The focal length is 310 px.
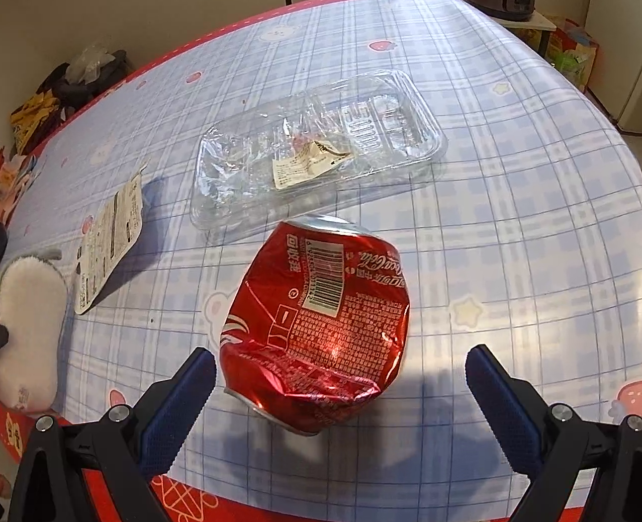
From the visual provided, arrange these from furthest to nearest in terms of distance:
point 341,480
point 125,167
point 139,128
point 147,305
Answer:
point 139,128 > point 125,167 > point 147,305 > point 341,480

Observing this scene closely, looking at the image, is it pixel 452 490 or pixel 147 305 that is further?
pixel 147 305

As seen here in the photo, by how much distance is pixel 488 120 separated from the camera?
19.2 centimetres

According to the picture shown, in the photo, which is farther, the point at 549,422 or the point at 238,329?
the point at 238,329

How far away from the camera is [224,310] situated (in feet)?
0.654

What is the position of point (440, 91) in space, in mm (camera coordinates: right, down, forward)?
(99, -144, 220)

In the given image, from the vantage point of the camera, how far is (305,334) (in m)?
0.144

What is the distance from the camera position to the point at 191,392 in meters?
0.092

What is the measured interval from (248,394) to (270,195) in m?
0.143

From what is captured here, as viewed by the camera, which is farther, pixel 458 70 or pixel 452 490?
pixel 458 70

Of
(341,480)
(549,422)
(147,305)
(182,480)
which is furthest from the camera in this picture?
(147,305)

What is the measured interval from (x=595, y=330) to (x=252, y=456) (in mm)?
209

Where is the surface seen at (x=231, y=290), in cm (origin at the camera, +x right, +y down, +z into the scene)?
(-6.1, 2.0, 20.3)

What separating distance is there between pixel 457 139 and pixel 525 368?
16.0cm

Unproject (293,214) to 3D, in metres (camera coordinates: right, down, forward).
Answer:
(-0.019, -0.032, 0.212)

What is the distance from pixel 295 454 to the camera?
151 mm

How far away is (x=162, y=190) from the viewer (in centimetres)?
27.1

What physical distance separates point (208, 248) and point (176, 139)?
0.167 metres

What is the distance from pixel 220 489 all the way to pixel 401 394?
13.3cm

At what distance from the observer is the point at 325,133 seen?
0.224 m

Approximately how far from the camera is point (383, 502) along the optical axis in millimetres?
127

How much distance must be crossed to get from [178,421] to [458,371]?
0.437 feet

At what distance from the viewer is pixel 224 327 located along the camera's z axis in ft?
0.543
